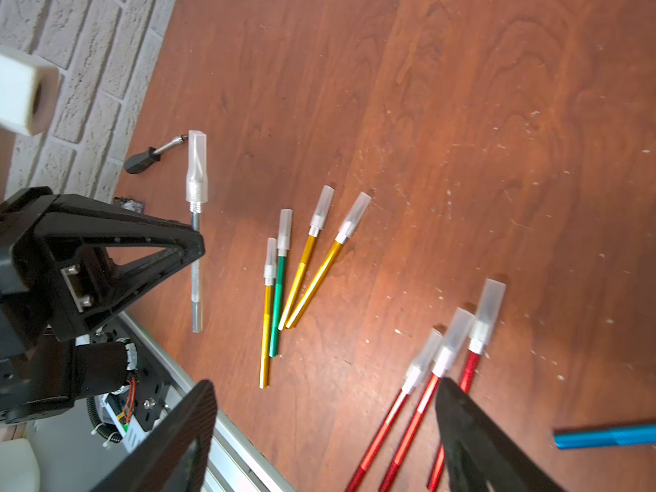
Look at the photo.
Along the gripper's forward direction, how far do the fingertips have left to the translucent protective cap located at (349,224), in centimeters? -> 17.0
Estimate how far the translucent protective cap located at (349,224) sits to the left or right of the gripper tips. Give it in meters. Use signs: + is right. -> +0.019
